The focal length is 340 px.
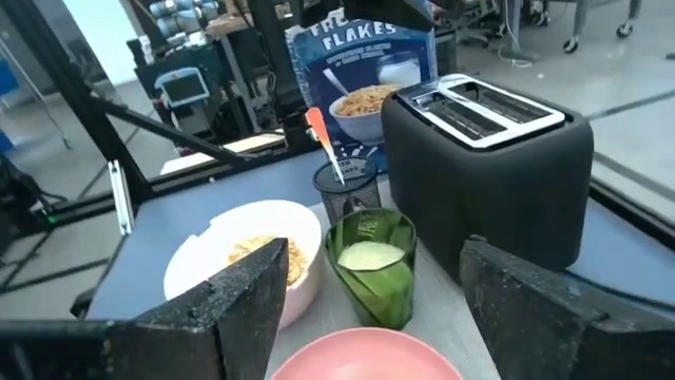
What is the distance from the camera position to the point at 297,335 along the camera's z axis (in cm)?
38.2

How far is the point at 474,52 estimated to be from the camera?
365.9 centimetres

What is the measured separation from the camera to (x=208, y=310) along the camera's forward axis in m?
0.06

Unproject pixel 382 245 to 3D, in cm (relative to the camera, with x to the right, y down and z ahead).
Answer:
(4.7, 5.7, 36.3)

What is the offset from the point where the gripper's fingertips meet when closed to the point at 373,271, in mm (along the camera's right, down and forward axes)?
(20, 50, 181)

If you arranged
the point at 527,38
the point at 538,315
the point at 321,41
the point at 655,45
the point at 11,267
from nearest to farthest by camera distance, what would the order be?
the point at 538,315 < the point at 321,41 < the point at 11,267 < the point at 655,45 < the point at 527,38

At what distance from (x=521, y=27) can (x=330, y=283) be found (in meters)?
4.63

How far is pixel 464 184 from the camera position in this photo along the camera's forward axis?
0.29m

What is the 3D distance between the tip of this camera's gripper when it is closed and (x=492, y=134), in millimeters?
235

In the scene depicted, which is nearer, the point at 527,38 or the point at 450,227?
the point at 450,227

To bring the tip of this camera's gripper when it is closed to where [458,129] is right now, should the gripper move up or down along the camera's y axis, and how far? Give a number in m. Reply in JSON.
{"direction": "up", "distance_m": 0.077}

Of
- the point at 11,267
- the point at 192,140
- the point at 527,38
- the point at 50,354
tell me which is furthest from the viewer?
the point at 527,38

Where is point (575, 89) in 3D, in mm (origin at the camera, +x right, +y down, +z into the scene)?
(1731, -750, 2452)

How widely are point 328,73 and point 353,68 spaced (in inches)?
1.56

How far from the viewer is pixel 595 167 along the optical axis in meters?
1.72

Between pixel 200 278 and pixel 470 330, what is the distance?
312 millimetres

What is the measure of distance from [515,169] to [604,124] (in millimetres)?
2296

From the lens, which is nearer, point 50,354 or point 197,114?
point 50,354

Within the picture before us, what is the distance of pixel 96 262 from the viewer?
1977 millimetres

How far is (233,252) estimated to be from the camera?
45.4 centimetres

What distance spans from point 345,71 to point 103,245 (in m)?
2.24

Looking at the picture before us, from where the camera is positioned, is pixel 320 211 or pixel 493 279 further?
pixel 320 211

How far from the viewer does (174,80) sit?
2401mm

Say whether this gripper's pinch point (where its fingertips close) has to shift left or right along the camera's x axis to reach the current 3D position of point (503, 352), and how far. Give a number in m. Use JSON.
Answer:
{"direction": "right", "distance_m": 0.029}

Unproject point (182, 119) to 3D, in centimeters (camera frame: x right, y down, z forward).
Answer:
(-123.6, -57.4, 268.7)

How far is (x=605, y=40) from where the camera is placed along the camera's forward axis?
10.097 feet

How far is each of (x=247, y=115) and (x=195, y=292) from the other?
2.95 metres
